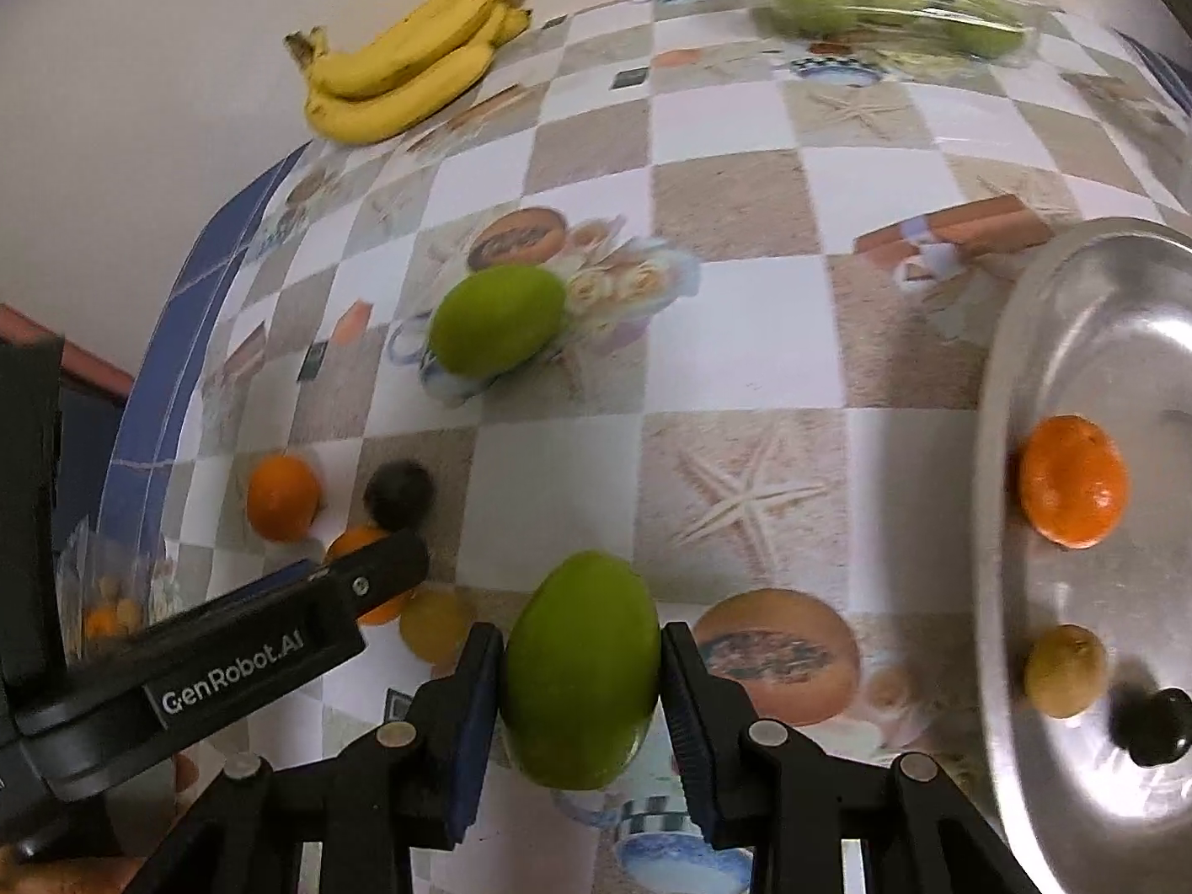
required jaw opening for the green mango at pixel x=584, y=650: 3.3 cm
depth of the green mango at pixel x=584, y=650: 10.1 cm
